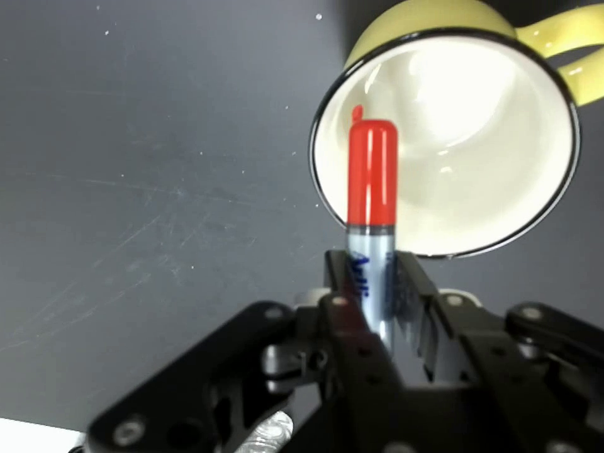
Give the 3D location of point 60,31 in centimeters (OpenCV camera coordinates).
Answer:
(-14.0, -11.3, 26.6)

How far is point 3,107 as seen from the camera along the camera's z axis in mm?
304

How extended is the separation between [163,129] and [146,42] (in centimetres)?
5.4

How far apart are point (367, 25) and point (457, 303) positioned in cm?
16.7

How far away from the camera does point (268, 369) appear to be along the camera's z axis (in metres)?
0.118

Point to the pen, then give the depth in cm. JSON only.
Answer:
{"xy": [370, 252], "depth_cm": 16.2}

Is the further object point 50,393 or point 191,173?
point 50,393

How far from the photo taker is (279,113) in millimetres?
275

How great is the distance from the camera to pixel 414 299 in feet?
0.471

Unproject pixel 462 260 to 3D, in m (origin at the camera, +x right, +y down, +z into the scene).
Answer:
(0.109, 0.023, 0.318)

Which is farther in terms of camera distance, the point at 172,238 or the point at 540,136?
the point at 172,238

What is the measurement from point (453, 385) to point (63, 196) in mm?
328

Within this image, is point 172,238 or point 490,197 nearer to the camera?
point 490,197

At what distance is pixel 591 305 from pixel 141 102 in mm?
329

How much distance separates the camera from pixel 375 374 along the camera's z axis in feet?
0.297

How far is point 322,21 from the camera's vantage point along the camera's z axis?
0.788 ft

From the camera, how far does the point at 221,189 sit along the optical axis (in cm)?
31.5

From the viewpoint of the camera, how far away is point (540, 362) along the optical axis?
0.120 meters
